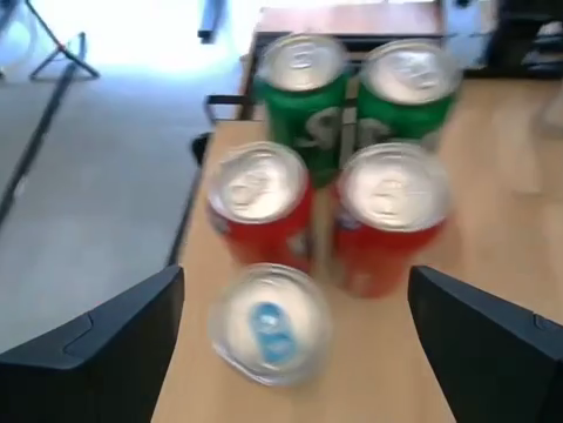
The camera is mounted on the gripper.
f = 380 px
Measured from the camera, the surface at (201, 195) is 0.35 m away.
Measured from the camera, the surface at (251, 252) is 0.22 m away.
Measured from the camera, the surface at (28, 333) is 1.25 m away.
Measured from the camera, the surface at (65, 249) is 1.39 m away.
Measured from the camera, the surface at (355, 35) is 0.61 m away.
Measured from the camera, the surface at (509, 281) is 0.44 m away.
